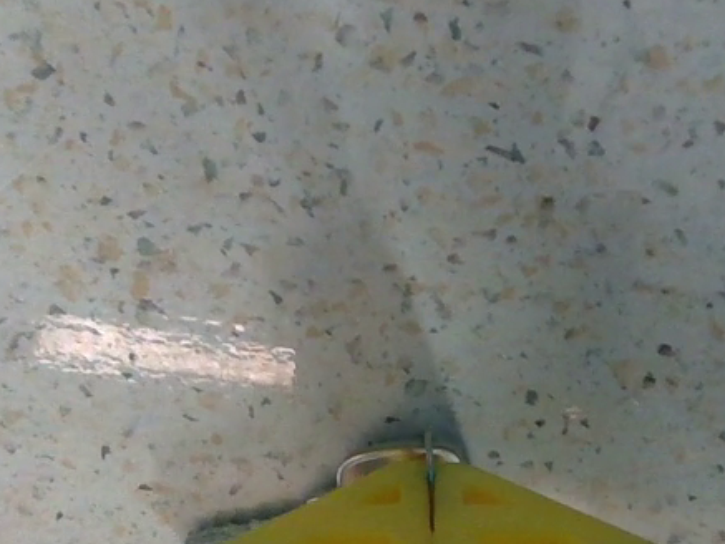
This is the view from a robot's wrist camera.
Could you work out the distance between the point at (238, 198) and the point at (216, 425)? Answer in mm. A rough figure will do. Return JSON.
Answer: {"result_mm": 38}
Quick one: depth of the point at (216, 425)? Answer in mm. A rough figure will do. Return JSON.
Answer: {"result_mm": 108}
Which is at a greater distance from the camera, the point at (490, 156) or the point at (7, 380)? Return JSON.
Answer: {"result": "point at (7, 380)"}
